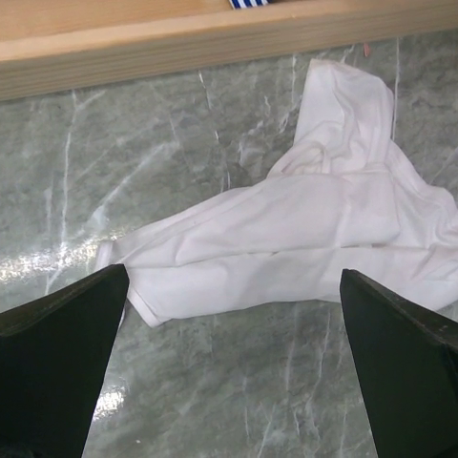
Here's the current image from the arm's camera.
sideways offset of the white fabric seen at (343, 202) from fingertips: 8.3 centimetres right.
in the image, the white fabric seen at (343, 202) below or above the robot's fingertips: Above.
